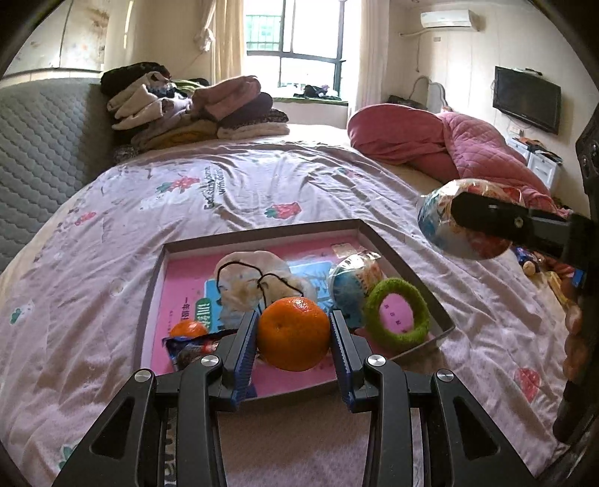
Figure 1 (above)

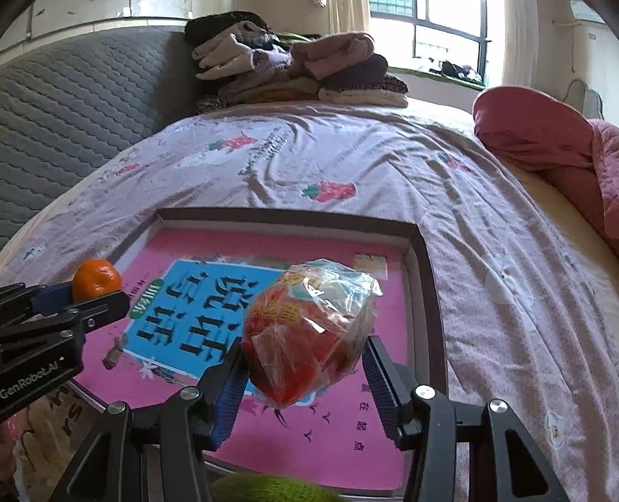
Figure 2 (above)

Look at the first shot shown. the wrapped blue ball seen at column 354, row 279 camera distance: 9 in.
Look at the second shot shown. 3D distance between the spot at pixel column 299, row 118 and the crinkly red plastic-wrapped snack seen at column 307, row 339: 26 in.
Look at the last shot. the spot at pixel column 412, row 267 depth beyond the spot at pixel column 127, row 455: 7 in.
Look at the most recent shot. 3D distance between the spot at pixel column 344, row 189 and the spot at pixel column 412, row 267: 7 in.
